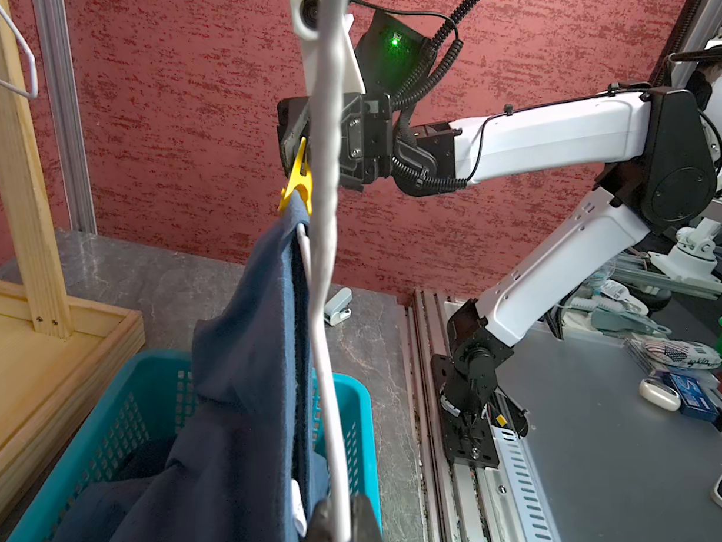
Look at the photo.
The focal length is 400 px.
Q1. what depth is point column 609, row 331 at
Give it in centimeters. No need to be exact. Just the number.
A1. 90

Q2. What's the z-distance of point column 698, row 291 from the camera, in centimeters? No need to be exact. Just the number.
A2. 120

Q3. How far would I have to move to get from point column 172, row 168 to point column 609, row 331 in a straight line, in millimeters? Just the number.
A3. 986

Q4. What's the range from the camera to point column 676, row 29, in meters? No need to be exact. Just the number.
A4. 0.67

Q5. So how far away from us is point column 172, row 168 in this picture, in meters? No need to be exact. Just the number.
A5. 0.78

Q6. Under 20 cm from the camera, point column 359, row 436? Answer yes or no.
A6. No.

